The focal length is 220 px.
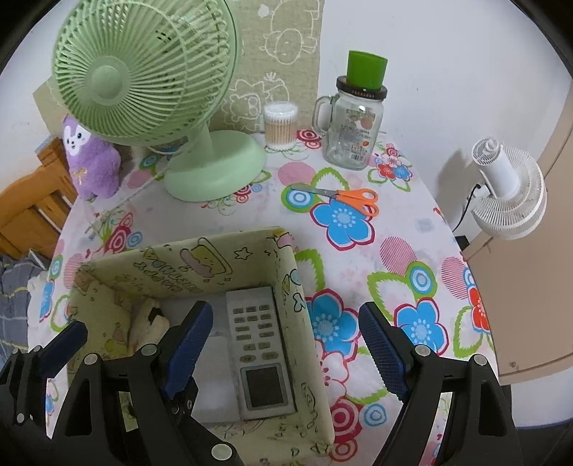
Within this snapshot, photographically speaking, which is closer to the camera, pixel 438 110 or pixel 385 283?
pixel 385 283

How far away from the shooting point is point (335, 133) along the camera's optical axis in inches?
11.64

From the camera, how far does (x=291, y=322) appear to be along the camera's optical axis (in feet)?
0.42

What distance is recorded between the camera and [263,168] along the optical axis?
0.34 m

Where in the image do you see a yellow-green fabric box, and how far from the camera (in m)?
[200,258], 0.157 m

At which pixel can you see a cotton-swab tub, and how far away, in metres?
(280, 125), 0.324 metres

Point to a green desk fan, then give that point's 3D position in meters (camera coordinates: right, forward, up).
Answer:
[150,89], at (-0.110, 0.127, 0.119)

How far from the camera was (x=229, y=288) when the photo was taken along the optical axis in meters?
0.20

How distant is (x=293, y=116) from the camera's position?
31.7 centimetres

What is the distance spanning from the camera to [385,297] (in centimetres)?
22.0

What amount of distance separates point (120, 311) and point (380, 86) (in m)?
0.41

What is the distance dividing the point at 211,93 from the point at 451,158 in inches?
26.82

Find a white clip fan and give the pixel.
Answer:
[511, 190]

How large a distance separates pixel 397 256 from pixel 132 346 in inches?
12.54

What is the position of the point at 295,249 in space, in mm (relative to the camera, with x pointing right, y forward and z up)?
(10, 256, -19)

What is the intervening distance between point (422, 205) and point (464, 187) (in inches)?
23.33

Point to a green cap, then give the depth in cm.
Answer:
(367, 70), 21.0 cm

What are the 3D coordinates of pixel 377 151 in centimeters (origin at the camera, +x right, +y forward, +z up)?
(17.1, 37.6, 15.7)

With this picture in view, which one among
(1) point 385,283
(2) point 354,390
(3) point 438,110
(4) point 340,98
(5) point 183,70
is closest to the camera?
(5) point 183,70

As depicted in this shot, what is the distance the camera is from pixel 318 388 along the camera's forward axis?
0.10 m

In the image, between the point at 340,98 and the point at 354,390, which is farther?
the point at 340,98

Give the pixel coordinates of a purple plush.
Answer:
(90,161)

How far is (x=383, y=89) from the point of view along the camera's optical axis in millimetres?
234
